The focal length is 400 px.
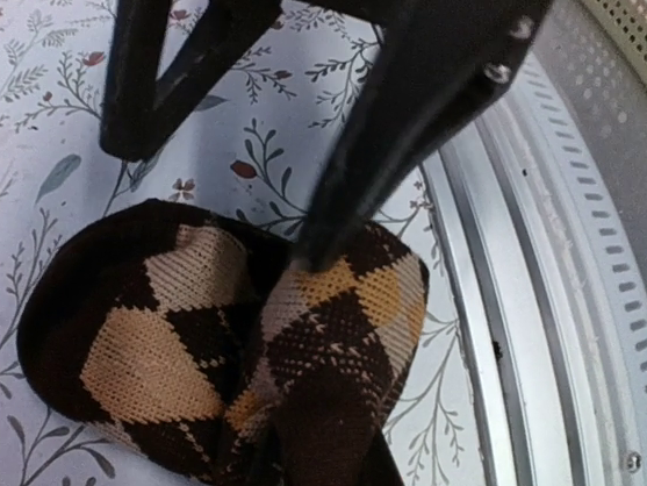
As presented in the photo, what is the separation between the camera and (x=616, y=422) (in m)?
0.13

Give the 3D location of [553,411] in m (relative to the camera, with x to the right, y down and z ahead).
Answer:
(0.093, 0.069, 0.133)

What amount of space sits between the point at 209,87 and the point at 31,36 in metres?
0.16

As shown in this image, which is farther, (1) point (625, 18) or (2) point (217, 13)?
(1) point (625, 18)

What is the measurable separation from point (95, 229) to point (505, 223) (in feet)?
0.54

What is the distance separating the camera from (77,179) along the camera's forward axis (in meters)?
0.14

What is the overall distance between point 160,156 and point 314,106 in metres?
0.07

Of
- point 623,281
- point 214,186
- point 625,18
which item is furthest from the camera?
point 625,18

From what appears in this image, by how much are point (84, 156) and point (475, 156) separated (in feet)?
0.59

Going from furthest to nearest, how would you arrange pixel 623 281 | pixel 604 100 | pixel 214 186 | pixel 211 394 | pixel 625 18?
pixel 625 18
pixel 604 100
pixel 623 281
pixel 214 186
pixel 211 394

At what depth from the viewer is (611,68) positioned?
27.8 cm

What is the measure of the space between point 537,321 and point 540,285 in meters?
0.02

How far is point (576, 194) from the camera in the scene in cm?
18.6

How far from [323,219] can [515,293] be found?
0.390ft

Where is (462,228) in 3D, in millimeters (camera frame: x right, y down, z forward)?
(59, -6, 162)

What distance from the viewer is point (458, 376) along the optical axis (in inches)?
5.26

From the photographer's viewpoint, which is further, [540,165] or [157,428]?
[540,165]

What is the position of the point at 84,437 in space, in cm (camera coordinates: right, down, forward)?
(-7.6, 6.2, 10.0)

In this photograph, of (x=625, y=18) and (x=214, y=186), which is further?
(x=625, y=18)

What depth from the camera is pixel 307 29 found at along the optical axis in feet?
0.66

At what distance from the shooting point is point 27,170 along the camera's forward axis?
0.435 ft

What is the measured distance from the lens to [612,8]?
30.3 cm

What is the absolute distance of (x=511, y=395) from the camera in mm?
134
